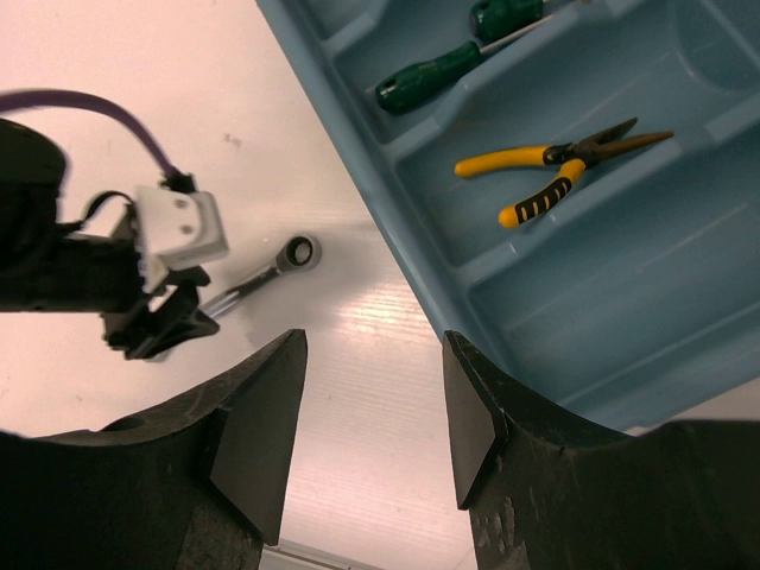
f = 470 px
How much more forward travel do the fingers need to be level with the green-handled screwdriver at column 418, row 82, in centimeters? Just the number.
31.5
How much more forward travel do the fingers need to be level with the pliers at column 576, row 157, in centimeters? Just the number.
21.4
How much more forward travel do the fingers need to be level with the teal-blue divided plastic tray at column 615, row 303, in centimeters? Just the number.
13.4
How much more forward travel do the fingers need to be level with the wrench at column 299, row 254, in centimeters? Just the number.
23.1
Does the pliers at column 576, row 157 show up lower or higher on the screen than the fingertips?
higher
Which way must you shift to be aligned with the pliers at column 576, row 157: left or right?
right
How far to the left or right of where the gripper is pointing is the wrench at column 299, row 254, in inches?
left: 3.3
